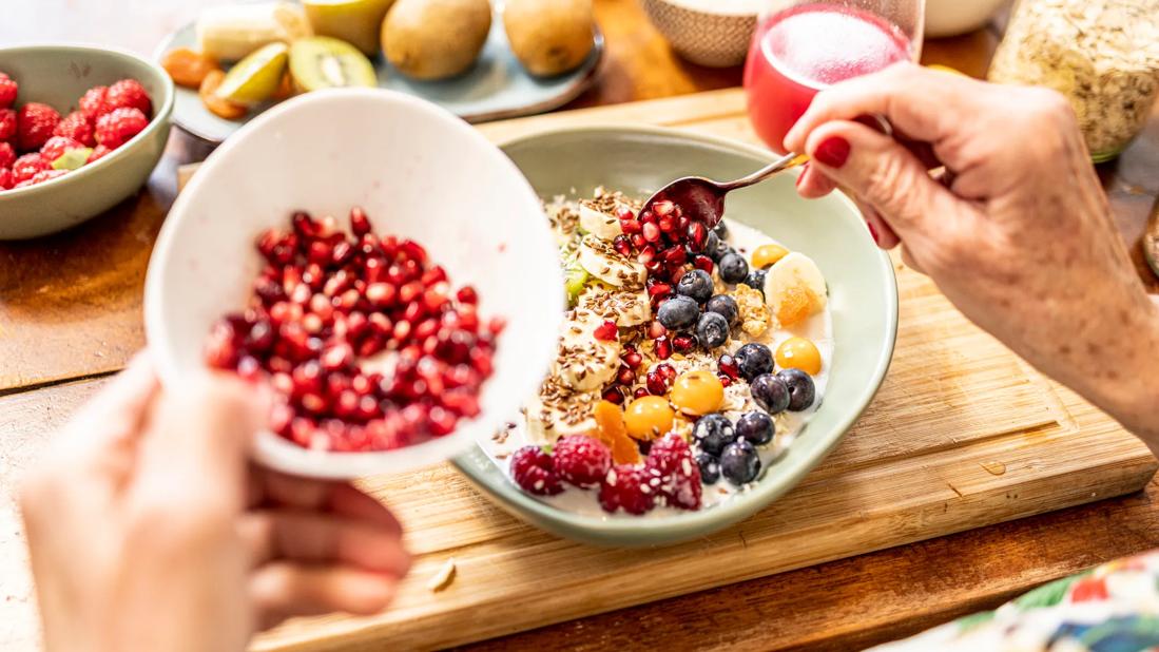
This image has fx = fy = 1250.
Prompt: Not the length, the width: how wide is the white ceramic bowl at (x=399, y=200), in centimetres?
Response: 14.2 cm

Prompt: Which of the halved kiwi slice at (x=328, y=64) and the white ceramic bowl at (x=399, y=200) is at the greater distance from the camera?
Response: The halved kiwi slice

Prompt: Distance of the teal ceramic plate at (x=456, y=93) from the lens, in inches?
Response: 27.8 in

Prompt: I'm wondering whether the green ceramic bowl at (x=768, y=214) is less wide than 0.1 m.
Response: No

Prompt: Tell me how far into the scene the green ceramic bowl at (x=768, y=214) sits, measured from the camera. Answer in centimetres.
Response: 61.3 cm

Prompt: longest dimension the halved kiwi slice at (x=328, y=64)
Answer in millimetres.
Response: 49 mm

